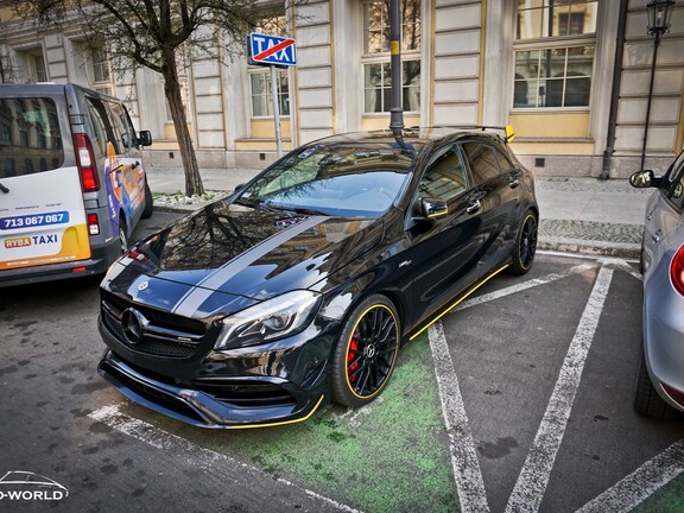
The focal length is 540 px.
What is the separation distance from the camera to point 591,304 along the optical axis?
5.10m

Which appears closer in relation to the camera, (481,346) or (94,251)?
(481,346)

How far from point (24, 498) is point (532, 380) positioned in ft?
10.2

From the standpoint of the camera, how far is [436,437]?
313cm

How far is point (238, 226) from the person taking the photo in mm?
3883

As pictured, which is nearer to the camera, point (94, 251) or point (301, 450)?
point (301, 450)

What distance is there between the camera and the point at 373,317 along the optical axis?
339 cm

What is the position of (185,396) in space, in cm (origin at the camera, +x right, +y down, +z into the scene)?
(-83, 75, 290)

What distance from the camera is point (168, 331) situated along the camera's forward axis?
9.81 feet

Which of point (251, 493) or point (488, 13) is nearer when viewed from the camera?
point (251, 493)

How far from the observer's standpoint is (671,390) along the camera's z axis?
8.80 feet

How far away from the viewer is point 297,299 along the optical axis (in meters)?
2.94

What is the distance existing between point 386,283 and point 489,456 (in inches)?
45.7

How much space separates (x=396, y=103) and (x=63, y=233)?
5189 mm

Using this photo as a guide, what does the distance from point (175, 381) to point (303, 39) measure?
12.8m

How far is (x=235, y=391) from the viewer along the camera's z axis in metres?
2.90

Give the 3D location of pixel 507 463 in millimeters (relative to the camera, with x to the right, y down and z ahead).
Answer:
(879, 1099, 2883)

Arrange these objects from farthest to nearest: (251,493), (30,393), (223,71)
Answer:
1. (223,71)
2. (30,393)
3. (251,493)

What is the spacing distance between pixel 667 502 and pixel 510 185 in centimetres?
325

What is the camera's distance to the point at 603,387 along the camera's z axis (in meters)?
3.63

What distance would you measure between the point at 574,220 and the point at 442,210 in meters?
4.94

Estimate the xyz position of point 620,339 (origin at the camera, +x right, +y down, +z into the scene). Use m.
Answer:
(2.23, 0.66, 4.35)

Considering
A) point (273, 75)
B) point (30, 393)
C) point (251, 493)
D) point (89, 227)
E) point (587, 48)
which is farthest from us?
point (587, 48)
